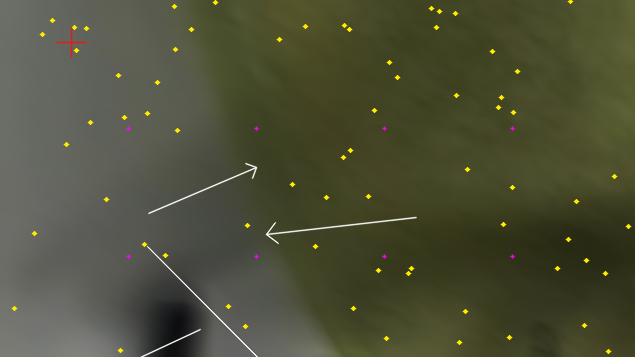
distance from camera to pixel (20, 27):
0.137 metres
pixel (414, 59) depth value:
0.138 metres
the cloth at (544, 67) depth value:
0.139 metres
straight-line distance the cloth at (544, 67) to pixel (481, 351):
0.053 metres
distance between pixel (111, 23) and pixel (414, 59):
0.050 metres
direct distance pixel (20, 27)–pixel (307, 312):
0.071 metres
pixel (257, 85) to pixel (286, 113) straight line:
0.007 metres
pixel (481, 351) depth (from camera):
0.156 metres
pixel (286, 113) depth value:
0.142 metres
